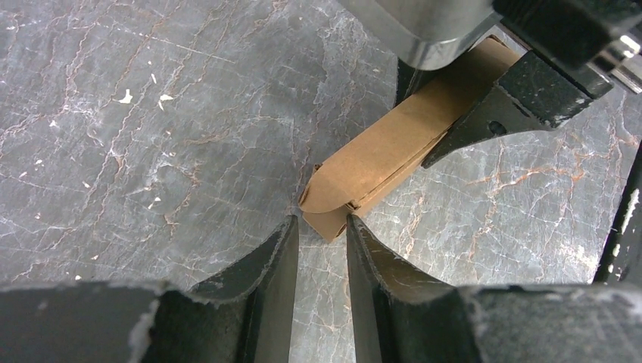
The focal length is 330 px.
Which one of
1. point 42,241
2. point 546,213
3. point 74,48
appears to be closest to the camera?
point 42,241

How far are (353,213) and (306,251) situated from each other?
0.267ft

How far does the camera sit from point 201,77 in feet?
0.768

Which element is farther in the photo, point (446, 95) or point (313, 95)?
point (313, 95)

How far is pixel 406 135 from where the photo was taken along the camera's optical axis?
0.493ft

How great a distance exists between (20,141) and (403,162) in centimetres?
23.4

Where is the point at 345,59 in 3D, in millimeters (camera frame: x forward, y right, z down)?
(259, 15, -98)

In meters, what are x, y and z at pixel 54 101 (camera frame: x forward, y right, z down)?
(0.213, -0.179, -0.053)

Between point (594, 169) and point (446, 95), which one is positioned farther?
point (594, 169)

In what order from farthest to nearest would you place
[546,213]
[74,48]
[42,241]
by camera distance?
[546,213] → [74,48] → [42,241]

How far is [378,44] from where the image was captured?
26.8 centimetres

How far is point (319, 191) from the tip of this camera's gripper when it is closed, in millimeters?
18

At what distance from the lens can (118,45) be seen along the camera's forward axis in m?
0.231

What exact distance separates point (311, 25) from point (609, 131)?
0.897 feet

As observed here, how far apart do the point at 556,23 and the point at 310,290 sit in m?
0.191

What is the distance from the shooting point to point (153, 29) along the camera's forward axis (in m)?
0.238

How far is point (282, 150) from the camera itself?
22.9 cm

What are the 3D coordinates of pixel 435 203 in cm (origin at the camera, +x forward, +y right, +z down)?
(23.8, 8.0, 1.5)

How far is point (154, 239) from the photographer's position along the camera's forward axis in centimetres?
20.0

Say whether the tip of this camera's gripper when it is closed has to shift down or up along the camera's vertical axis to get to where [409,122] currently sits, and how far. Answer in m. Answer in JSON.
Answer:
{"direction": "up", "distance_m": 0.047}

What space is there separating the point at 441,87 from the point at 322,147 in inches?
3.82

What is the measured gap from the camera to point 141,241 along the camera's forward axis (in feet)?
0.652

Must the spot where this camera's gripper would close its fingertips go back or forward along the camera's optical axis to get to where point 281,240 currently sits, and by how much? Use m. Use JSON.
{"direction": "back", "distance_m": 0.040}

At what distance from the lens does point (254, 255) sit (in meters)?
0.097

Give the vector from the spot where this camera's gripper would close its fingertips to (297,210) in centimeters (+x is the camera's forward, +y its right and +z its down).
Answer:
(7.1, -1.7, 0.0)

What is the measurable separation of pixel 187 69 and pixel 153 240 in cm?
12.2
